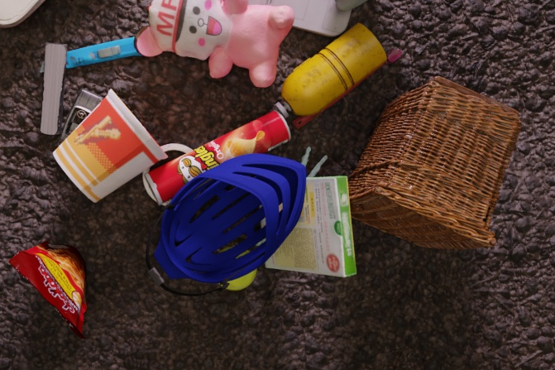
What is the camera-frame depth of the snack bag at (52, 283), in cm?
105.2
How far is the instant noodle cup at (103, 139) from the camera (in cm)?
107.8
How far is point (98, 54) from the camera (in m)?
1.12
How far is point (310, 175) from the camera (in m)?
1.12
